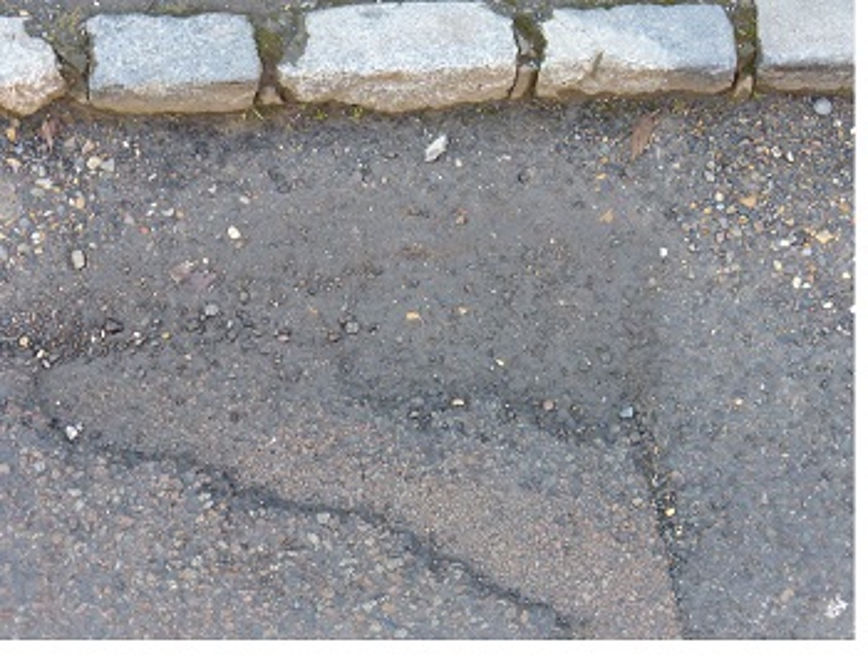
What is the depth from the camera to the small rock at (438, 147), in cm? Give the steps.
Edge pixels: (424, 160), (448, 137)
True span across the line of sight ~ 3.9 cm
Span in the image = sqrt((448 - 424)**2 + (160 - 137)**2) = 33 px
Focal length ~ 1430 px
Depth = focal length * true span / span in the image = 1430 * 3.9 / 33 = 169.0 cm
